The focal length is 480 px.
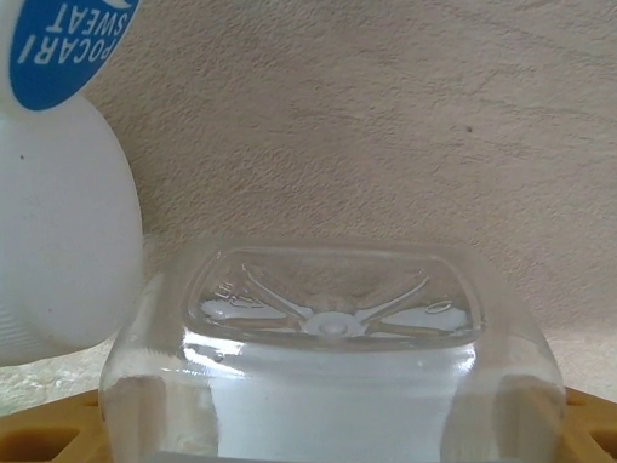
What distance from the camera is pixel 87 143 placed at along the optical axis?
0.219ft

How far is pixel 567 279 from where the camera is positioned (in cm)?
9.8

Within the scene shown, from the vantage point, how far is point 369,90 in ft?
0.273

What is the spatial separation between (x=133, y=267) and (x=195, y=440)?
2.9cm

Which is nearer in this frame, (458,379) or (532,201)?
(458,379)

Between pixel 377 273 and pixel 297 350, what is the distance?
1.21 inches

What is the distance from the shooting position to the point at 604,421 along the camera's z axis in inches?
2.78

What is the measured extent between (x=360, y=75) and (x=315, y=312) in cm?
4.1

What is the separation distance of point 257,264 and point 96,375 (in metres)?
0.050

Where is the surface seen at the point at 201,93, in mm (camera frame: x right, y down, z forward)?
(-19, -24, 84)

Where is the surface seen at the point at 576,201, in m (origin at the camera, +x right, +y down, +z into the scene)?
(0.053, -0.006, 0.091)

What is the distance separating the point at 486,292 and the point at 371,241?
2.4 centimetres

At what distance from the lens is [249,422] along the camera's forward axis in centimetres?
5.9

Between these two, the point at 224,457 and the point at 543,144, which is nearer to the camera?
the point at 224,457

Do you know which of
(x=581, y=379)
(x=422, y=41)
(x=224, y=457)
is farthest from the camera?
(x=581, y=379)

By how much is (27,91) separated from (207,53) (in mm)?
38

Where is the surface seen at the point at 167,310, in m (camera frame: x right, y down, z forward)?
(-0.022, 0.013, 0.076)

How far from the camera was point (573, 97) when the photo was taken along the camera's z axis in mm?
83

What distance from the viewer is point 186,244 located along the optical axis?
0.314 ft

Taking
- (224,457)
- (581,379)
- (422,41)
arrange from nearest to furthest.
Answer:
(224,457)
(422,41)
(581,379)

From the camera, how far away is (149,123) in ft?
0.284

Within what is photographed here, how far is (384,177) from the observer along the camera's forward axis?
0.090 m
